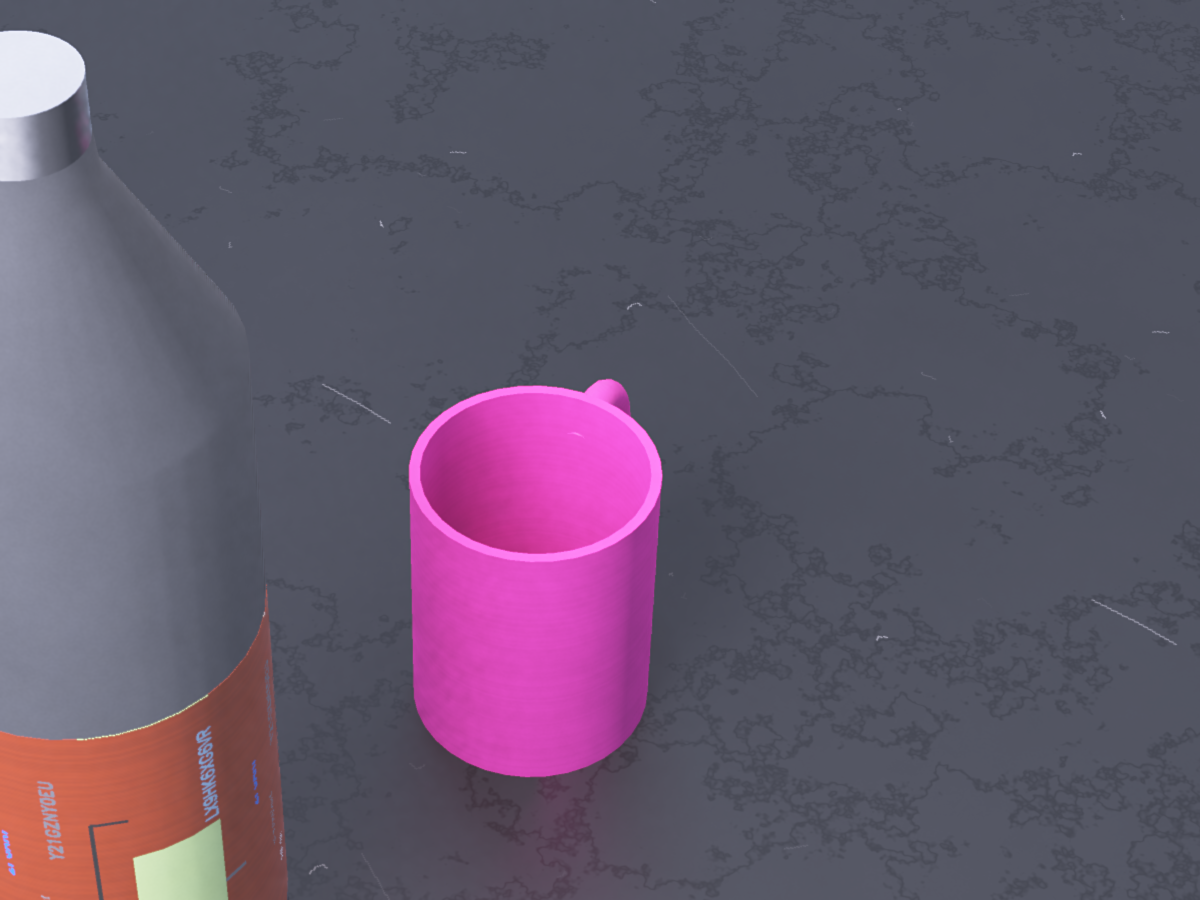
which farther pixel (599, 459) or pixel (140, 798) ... pixel (599, 459)
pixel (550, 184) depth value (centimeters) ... 104.3
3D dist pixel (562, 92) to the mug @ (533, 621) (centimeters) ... 35.3
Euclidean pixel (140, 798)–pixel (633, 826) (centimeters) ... 20.5
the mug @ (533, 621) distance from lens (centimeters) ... 78.6
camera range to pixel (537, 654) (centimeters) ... 79.6
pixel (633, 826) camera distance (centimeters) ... 82.1
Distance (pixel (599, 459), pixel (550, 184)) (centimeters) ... 23.7
